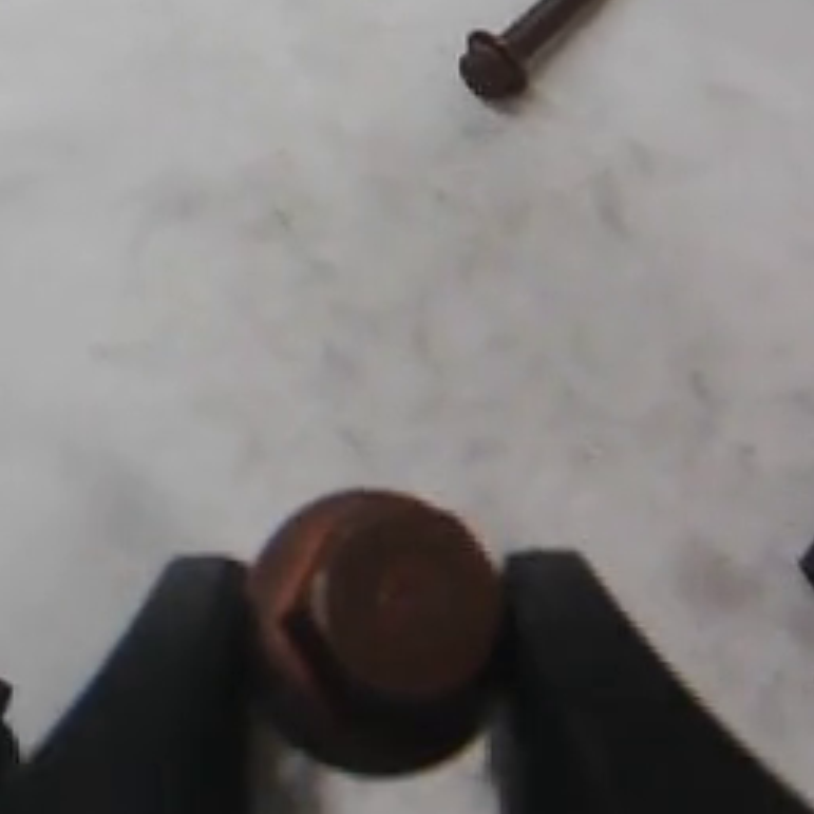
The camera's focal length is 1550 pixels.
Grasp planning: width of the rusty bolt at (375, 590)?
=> About 0.017 metres.
